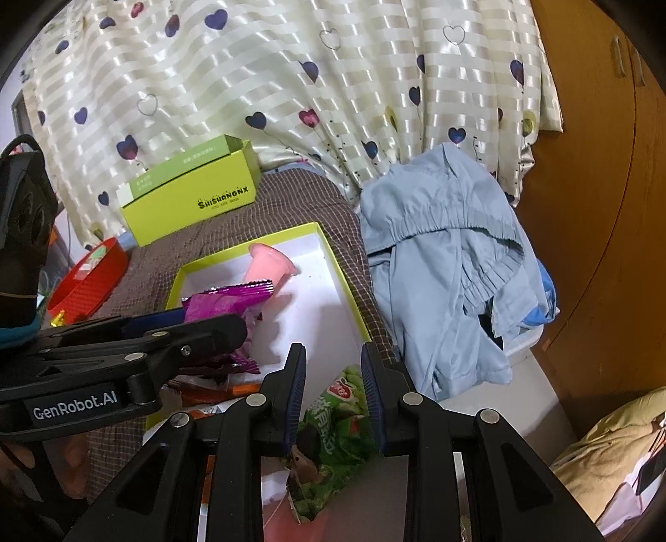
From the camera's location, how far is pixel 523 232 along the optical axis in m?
0.399

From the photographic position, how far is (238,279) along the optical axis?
250 millimetres

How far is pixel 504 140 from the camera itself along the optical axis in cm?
45.9

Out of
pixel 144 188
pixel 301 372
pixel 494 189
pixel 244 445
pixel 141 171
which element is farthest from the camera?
pixel 141 171

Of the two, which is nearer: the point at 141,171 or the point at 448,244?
the point at 448,244

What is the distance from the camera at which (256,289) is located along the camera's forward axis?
15.6 cm

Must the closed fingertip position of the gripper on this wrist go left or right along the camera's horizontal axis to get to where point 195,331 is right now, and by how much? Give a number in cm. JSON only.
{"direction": "left", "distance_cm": 6.4}

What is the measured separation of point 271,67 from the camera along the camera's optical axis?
364 mm

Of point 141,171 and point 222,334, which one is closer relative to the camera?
point 222,334

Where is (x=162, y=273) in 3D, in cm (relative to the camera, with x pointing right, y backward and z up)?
(-22.5, -28.5, 1.3)

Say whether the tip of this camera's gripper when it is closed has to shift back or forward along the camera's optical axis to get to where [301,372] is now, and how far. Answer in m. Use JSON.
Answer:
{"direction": "back", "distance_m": 0.026}

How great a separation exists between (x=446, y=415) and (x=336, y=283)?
5.83 inches

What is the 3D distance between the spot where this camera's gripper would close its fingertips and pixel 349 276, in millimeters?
107

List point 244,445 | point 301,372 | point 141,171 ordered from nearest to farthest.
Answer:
1. point 244,445
2. point 301,372
3. point 141,171

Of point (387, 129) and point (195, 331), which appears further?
point (387, 129)

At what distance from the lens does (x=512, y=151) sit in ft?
1.519

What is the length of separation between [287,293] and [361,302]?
0.069 m

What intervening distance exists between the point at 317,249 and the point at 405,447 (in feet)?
0.694

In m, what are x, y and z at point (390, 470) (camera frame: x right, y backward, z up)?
(0.032, -0.112, -0.104)

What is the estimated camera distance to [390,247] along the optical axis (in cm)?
47.4

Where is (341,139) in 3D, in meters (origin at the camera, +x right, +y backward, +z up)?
(0.020, -0.505, 0.317)

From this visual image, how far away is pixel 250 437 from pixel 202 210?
1.412ft

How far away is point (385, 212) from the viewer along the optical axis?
473mm

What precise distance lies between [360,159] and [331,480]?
0.587 m

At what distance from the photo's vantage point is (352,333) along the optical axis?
0.595 ft

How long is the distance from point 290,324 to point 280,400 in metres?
0.122

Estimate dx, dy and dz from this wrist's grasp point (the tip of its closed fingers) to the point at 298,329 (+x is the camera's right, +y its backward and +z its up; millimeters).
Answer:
(-28, -67, 1)
